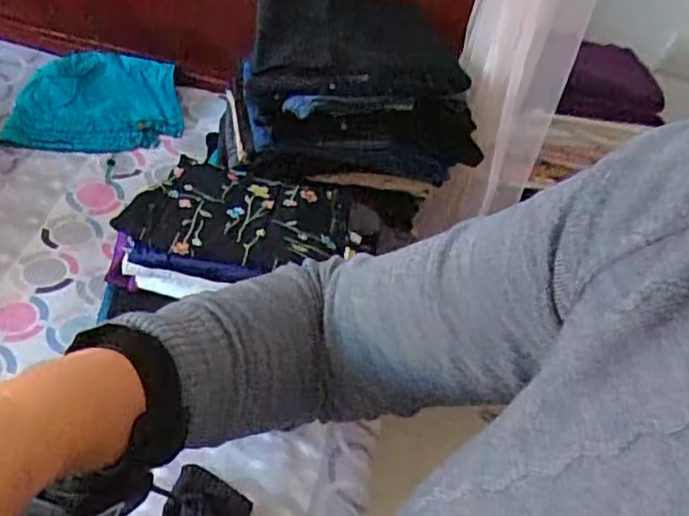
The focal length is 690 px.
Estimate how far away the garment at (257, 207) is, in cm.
87.8
